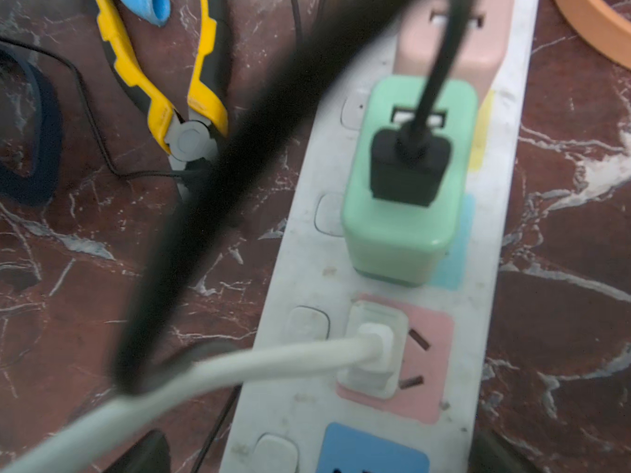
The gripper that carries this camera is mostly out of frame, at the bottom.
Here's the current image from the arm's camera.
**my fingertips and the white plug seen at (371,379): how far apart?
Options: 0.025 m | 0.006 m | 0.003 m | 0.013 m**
0.025 m

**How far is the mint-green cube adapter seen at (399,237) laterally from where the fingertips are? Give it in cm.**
1.7 cm to the right.

